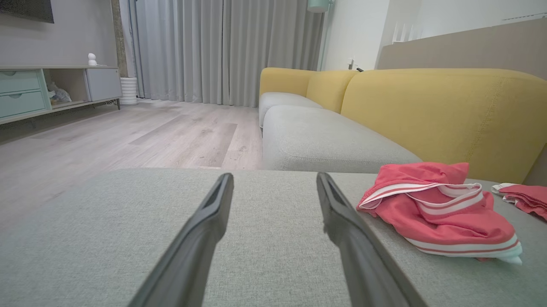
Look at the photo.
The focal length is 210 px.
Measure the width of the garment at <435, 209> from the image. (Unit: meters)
0.177 m.
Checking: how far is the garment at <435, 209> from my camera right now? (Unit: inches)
10.3 in.
